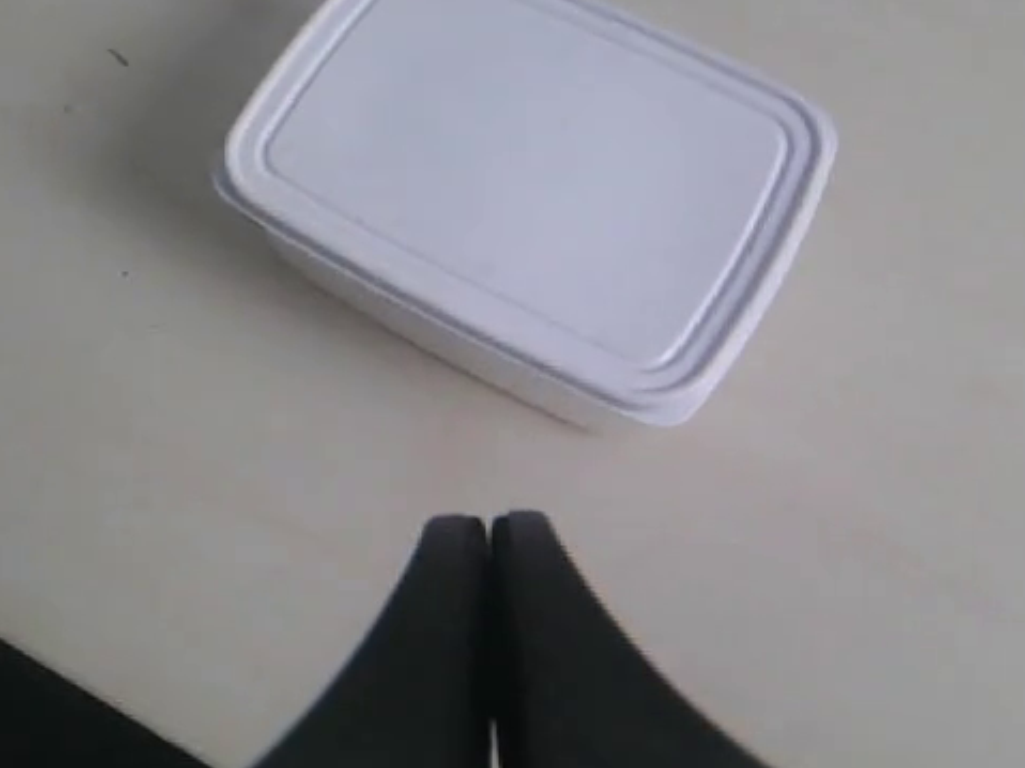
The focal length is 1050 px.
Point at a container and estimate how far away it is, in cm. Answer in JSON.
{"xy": [563, 195], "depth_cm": 35.2}
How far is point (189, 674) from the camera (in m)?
0.356
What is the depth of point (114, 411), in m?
0.394
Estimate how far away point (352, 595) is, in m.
0.364
